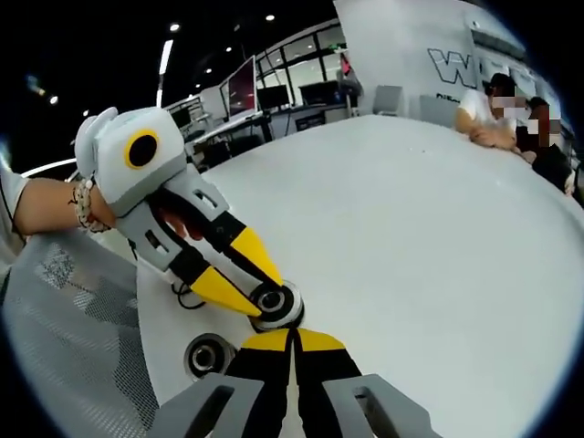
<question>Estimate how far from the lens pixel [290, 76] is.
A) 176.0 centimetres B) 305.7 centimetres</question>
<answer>B</answer>
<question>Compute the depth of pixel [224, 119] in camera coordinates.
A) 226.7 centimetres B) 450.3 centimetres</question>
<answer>B</answer>
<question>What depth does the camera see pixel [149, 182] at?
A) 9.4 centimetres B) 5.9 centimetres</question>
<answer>A</answer>
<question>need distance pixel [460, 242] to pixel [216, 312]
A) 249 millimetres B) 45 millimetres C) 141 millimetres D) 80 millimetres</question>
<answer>A</answer>
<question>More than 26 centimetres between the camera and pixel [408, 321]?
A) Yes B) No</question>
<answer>B</answer>
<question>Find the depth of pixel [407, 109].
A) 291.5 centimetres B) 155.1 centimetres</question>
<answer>B</answer>
